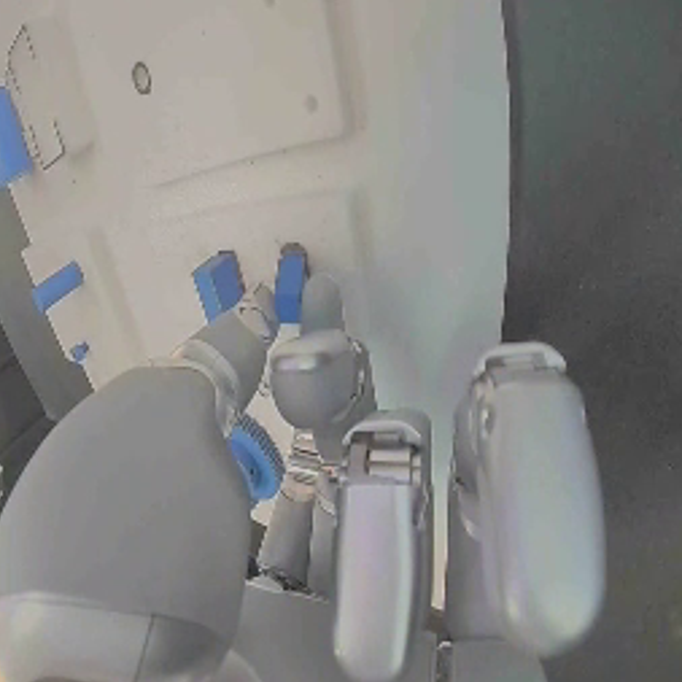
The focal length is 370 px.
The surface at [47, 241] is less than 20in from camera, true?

Yes.

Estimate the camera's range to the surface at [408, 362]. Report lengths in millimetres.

The surface at [408, 362] sits about 157mm away.

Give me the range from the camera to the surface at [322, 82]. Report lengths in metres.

The surface at [322, 82] sits about 0.113m away.

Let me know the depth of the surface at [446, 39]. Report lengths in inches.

Approximately 3.9in.

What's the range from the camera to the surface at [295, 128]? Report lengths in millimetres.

Estimated at 123mm.

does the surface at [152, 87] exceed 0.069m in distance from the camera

Yes.

